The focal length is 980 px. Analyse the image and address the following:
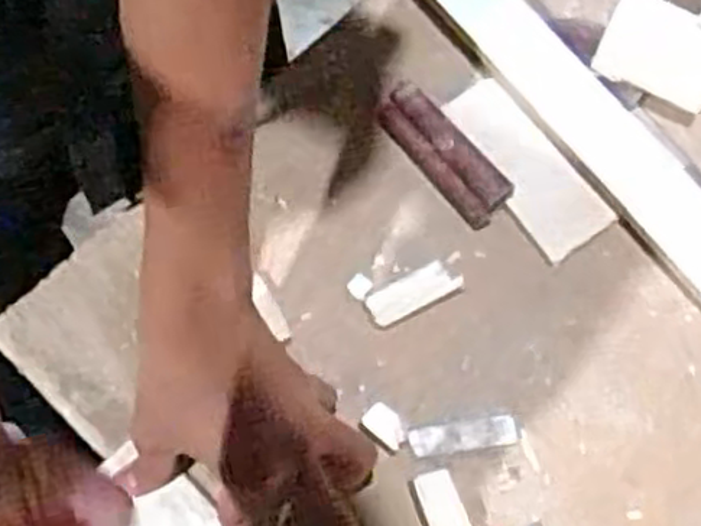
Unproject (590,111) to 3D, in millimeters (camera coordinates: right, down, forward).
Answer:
(156, -98, 632)

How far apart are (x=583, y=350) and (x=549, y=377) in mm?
27

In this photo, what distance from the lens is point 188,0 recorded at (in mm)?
401

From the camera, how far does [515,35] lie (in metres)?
0.650

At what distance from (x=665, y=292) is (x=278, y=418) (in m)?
0.263

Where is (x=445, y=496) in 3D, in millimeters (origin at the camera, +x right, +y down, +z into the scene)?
(53, 131, 547)

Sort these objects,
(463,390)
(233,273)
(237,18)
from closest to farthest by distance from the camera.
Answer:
(237,18), (233,273), (463,390)

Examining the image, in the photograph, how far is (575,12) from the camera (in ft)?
2.223

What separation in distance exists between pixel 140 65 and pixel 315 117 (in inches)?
8.66

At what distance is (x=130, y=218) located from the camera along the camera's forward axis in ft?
1.929

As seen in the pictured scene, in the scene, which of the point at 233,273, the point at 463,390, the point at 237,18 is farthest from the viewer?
the point at 463,390

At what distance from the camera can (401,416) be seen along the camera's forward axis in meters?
0.568

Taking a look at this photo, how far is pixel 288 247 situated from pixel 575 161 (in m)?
0.193

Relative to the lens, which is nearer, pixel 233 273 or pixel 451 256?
pixel 233 273

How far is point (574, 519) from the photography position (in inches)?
21.76

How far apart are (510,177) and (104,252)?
0.256 m

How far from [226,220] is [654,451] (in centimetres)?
29.1

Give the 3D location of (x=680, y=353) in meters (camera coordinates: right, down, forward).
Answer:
(0.200, 0.055, 0.590)

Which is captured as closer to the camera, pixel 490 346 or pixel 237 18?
pixel 237 18

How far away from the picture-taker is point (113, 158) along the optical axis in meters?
0.528

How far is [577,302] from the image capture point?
60.0cm

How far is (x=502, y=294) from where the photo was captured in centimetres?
60.1

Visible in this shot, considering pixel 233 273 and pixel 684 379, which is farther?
pixel 684 379
